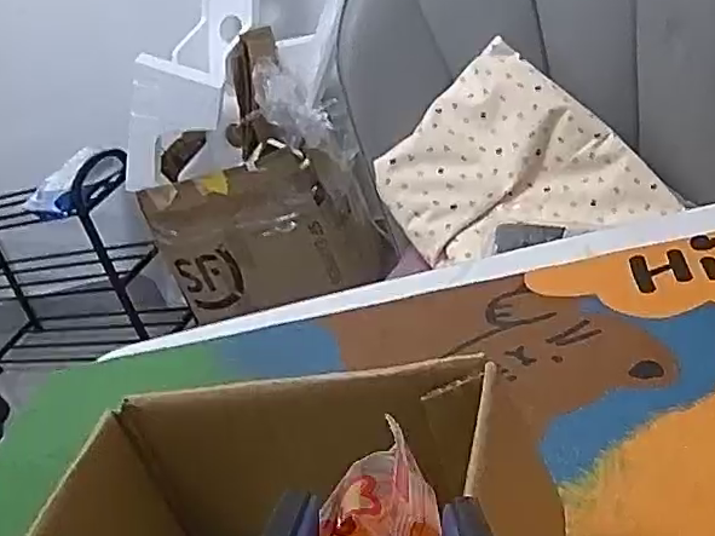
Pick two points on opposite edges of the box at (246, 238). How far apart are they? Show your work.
Physical size: about 43.0 cm
Opposite edges: (167, 263), (354, 205)
Apparent size = sqrt((354 - 167)^2 + (263 - 205)^2) = 196 px
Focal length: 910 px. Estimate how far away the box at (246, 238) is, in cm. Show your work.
Depth = focal length * physical size / apparent size = 910 * 43.0 / 196 = 199.6 cm
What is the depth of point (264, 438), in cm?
33.3
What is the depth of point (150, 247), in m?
2.122
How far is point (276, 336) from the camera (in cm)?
56.9
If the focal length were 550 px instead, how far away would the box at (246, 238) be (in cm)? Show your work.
Depth = focal length * physical size / apparent size = 550 * 43.0 / 196 = 120.7 cm
